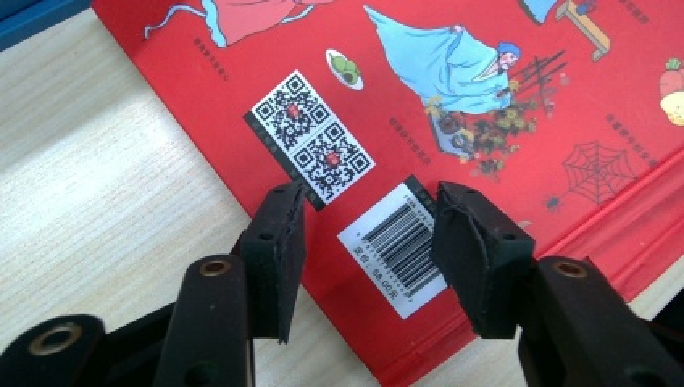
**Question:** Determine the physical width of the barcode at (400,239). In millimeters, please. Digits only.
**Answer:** 21

